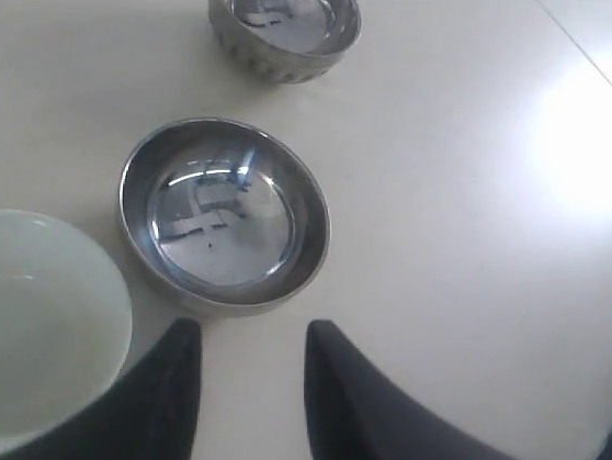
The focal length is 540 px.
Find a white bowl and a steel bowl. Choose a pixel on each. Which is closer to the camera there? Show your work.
White bowl: at (25, 310), depth ≈ 33.1 cm
Steel bowl: at (258, 37), depth ≈ 43.4 cm
Compare the depths: 33.1 < 43.4
Closer: white bowl
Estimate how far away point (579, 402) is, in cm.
45.1
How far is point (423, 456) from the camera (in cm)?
6.7
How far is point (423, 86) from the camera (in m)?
0.58
